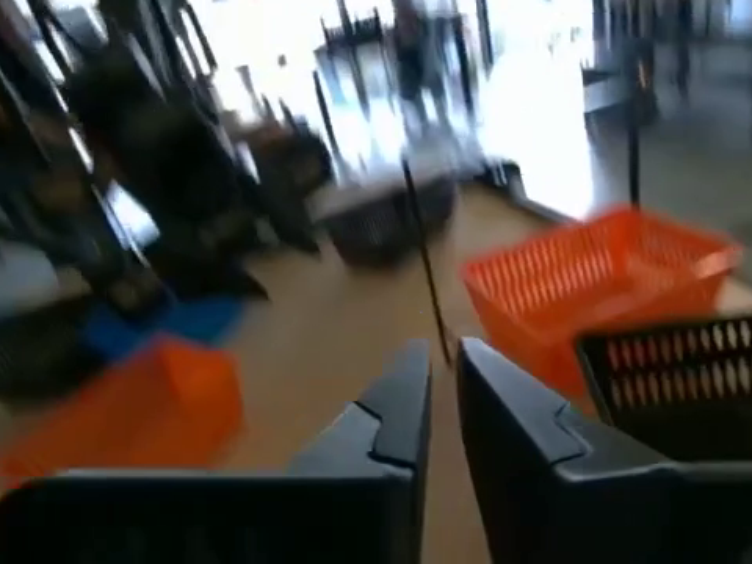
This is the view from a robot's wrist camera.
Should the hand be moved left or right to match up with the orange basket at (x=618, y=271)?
Right
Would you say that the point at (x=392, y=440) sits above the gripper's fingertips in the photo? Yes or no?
No
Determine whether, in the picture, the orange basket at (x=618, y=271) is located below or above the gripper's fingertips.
Above
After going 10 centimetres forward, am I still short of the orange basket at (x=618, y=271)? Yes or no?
Yes
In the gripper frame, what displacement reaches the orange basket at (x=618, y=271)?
14.0 centimetres to the right, then 6.2 centimetres down, then 24.7 centimetres forward
